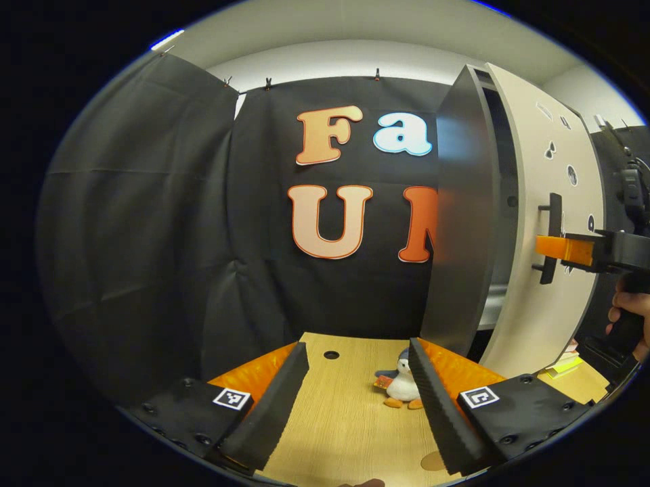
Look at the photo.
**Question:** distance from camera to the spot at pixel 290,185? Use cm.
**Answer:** 83 cm

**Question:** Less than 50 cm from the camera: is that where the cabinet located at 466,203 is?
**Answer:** yes

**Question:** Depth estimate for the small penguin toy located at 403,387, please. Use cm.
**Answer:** 40 cm

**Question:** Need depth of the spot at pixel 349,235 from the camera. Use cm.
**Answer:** 79 cm

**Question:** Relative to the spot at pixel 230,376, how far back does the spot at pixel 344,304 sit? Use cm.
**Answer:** 74 cm

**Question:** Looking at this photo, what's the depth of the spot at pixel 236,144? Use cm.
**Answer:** 78 cm

